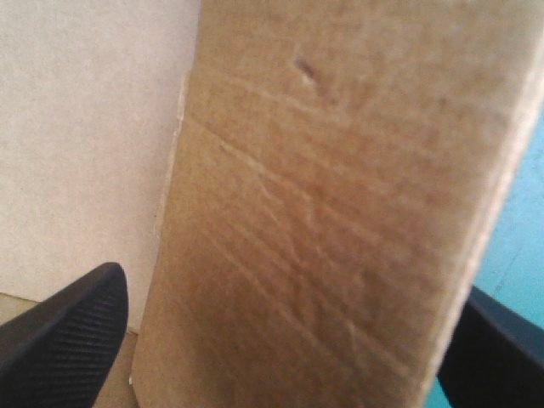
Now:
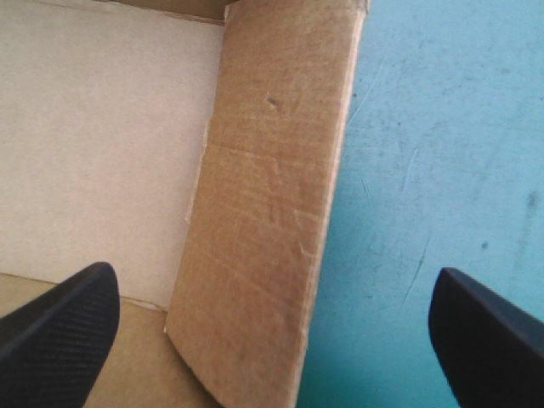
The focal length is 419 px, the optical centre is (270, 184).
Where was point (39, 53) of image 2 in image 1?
out of view
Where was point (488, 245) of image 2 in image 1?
out of view
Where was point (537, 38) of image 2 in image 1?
out of view
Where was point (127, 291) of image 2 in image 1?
hidden
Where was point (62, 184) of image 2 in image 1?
out of view
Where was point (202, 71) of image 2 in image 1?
out of view
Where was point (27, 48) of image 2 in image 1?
out of view
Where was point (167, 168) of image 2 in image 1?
[124, 138]
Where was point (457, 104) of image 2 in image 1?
out of view
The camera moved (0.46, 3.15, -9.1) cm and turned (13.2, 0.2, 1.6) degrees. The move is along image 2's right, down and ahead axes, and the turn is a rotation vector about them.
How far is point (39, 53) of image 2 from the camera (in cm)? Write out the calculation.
Same point in image 1: out of view, so can't triangulate
Depth by eye: about 26.0 cm
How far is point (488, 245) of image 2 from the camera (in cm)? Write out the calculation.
Same point in image 1: out of view, so can't triangulate
Depth by eye: about 24.8 cm
